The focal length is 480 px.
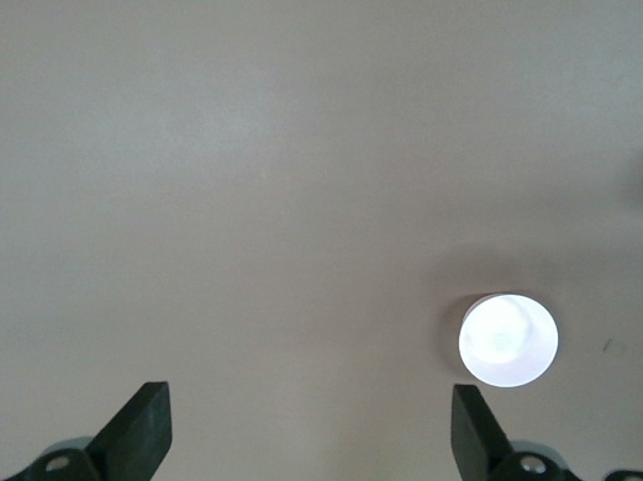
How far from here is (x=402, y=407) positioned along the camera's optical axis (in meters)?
0.64

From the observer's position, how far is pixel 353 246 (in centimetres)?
60.9

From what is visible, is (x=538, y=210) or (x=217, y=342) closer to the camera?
(x=538, y=210)

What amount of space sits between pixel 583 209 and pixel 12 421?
83.2cm

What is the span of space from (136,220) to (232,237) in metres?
0.13

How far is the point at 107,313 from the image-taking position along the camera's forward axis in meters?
0.66

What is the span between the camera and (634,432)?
2.019ft

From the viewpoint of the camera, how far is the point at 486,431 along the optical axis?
0.12 meters

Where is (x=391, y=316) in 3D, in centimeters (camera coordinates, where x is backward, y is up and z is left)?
(-62.0, -9.8, -9.2)

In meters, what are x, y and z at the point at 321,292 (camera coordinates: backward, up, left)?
(-0.624, -0.068, -0.001)

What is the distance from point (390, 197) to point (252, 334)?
25.7 centimetres

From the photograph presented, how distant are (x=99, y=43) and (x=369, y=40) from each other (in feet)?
1.09

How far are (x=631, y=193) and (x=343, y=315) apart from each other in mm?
386

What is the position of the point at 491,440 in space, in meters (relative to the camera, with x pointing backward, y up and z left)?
(-0.115, -0.049, -0.042)

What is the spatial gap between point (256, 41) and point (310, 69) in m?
0.07

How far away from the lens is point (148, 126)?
0.61 metres

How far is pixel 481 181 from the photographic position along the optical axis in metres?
0.58

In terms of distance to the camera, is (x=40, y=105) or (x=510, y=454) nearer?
(x=510, y=454)

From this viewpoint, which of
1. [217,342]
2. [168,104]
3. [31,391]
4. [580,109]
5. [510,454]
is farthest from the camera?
[31,391]

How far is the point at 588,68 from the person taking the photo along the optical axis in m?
0.54

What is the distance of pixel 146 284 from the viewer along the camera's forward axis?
64.6 cm

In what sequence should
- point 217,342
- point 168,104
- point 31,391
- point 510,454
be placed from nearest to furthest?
point 510,454 < point 168,104 < point 217,342 < point 31,391

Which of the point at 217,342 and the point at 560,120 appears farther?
the point at 217,342
